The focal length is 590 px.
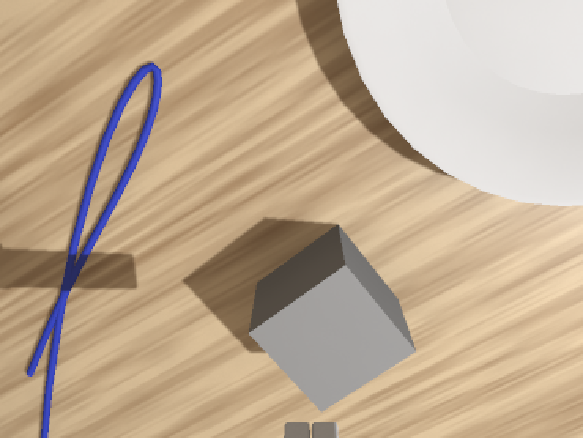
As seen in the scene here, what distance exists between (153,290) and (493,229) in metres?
0.169

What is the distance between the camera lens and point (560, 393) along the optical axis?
0.309 metres

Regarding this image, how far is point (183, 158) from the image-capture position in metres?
0.271

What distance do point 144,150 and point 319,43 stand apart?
91 millimetres

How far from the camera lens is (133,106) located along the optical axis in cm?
26.4

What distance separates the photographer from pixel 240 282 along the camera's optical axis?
0.954 ft

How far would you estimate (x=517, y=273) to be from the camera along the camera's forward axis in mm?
287

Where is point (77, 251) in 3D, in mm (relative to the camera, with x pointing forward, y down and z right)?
(287, 16, -104)

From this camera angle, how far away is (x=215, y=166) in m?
0.272

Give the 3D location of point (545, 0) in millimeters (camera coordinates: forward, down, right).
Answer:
(245, -89, 104)

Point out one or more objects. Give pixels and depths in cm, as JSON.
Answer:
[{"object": "plate", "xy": [572, 21], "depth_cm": 24.7}, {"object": "block", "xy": [330, 320], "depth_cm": 24.1}]

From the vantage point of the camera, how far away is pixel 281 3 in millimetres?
250

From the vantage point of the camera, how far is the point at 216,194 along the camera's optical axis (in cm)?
27.7
